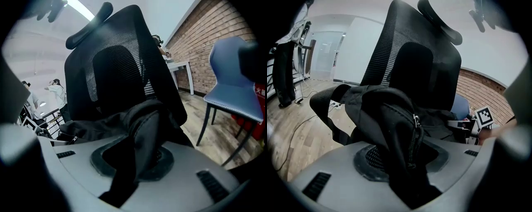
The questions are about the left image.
Which object has the greater depth, point (183, 89) or point (183, 66)?
Between point (183, 89) and point (183, 66), the object deeper in the scene is point (183, 89).
Can you tell how far point (189, 102) is from the camera?
From where the picture was taken, point (189, 102) is about 93.4 centimetres away.
Guess how far point (180, 66) is from the lens.
Along the camera's viewing axis, point (180, 66) is 106.4 centimetres out.
Which is the more faraway one, point (179, 58) or point (184, 124)?
Of point (179, 58) and point (184, 124), the one with the larger depth is point (179, 58).
How far into the scene is point (188, 124), counting from the camera?
The z-distance from the camera to point (188, 124) is 58.6 centimetres.
What's the 3D distance point (183, 66) to point (184, 124)?
The segment joining point (183, 66) and point (184, 124) has a length of 135.2 centimetres.
